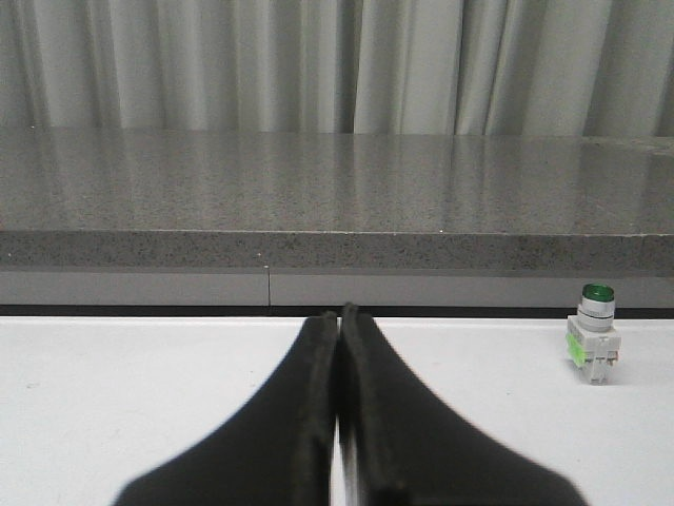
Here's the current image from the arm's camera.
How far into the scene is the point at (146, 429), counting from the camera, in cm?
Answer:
About 38.5 centimetres from the camera.
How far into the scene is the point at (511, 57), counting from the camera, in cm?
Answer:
About 105.6 centimetres from the camera.
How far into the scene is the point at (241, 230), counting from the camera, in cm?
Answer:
About 51.1 centimetres from the camera.
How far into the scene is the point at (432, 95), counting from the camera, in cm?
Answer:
About 107.4 centimetres from the camera.
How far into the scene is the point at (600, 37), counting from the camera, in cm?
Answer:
About 105.5 centimetres from the camera.
